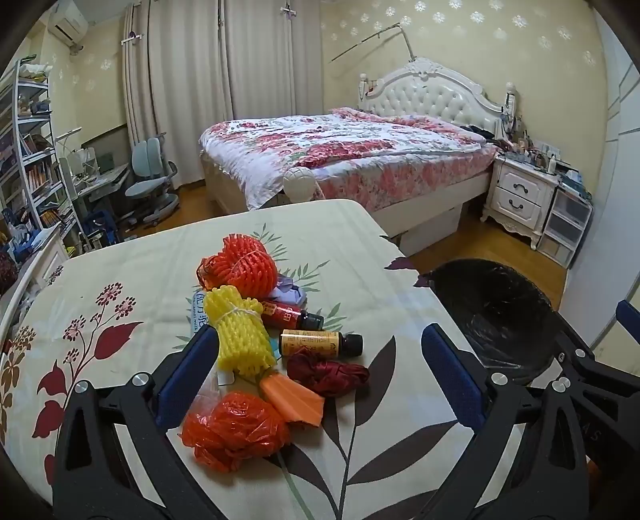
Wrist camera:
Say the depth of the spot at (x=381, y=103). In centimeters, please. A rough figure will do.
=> 238cm or so.
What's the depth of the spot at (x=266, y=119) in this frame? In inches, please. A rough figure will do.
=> Around 78in.
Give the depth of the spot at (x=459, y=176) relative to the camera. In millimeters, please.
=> Its depth is about 1173mm.
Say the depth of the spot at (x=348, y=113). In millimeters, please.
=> Approximately 2235mm.
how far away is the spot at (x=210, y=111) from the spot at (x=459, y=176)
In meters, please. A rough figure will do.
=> ~2.56m
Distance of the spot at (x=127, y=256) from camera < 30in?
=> Yes
